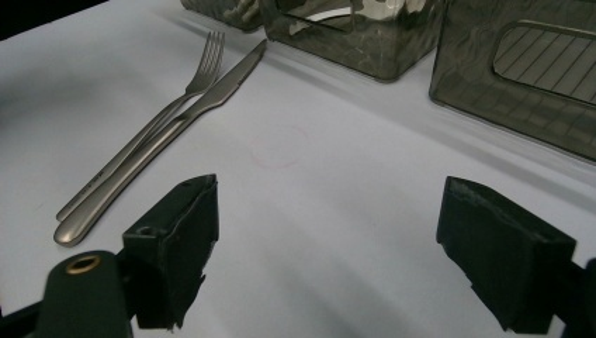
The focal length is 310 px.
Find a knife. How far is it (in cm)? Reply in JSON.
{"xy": [78, 223], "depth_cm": 18.1}
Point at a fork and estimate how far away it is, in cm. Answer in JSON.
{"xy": [205, 75], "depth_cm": 26.7}
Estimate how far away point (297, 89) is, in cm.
23.9
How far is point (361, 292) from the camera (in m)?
0.134
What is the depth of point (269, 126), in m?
0.216
